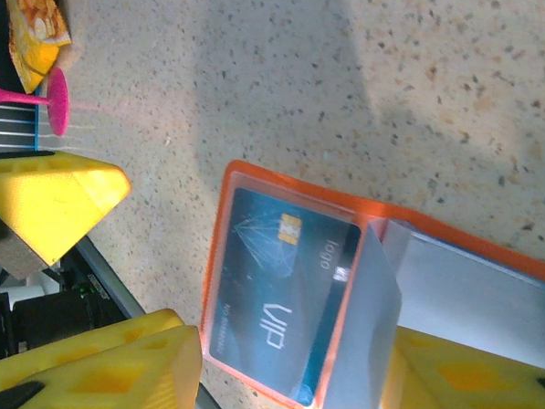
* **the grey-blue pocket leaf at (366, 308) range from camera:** 10.3 centimeters.
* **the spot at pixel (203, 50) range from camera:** 20.9 centimeters.
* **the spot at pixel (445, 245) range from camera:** 11.2 centimeters.
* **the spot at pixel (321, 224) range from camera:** 13.1 centimeters.
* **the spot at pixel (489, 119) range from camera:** 10.8 centimeters.
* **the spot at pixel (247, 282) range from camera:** 16.0 centimeters.
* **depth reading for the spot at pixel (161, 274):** 26.4 centimeters.
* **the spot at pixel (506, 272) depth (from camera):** 10.2 centimeters.
